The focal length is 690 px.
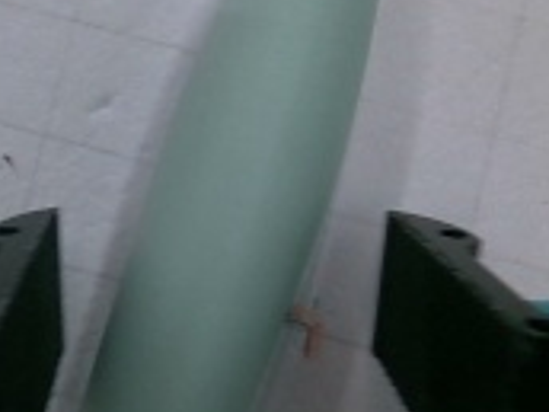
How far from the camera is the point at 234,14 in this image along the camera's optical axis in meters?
0.106

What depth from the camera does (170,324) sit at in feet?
0.303

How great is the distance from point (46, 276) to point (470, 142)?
0.236 feet

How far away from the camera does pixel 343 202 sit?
0.376ft

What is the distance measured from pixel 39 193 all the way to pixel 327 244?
4.7cm

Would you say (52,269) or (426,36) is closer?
(52,269)

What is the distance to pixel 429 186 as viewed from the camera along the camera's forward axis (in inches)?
4.62

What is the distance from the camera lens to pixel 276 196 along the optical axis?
9.4 centimetres

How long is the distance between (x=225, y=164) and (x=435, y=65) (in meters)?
0.044

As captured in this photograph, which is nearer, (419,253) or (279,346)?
(419,253)

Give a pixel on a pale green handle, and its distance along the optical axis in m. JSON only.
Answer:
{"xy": [228, 244], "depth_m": 0.093}

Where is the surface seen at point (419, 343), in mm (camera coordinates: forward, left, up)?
(88, -17, -17)

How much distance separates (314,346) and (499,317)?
0.043 meters

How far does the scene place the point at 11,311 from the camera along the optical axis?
0.067 metres

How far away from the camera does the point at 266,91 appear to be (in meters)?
0.096

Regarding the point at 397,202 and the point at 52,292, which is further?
the point at 397,202

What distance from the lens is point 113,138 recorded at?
109 mm

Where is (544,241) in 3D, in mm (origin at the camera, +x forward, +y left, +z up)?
(120, -42, -6)
